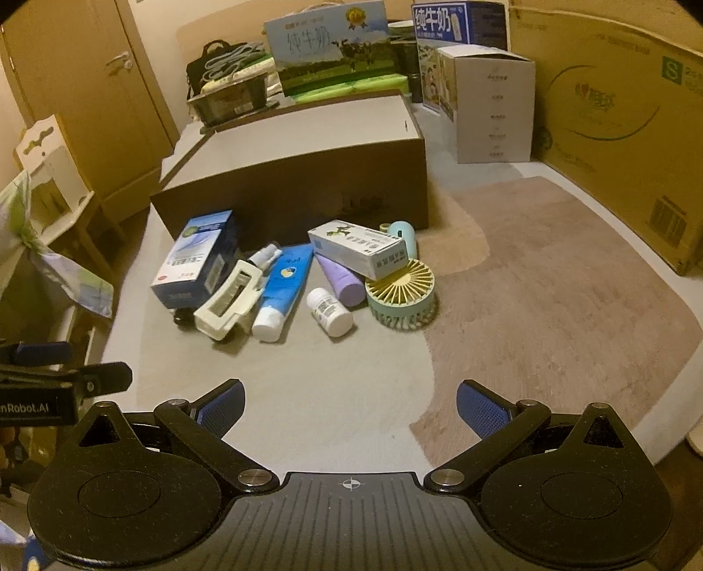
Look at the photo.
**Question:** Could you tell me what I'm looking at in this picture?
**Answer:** A black two-fingered gripper faces a table with a pile of small household items in front of an open brown box, with more boxes behind.

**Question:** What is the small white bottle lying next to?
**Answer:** It is lying next to the purple tube.

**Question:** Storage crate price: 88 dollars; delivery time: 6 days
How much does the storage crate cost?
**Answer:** The storage crate costs 88 dollars.

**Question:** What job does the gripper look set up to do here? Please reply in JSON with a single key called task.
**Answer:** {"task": "picking up or sorting small items on a table"}

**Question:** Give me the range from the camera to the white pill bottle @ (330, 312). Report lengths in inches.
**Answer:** approximately 11.5 inches

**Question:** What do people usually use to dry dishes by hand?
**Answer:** A tea towel

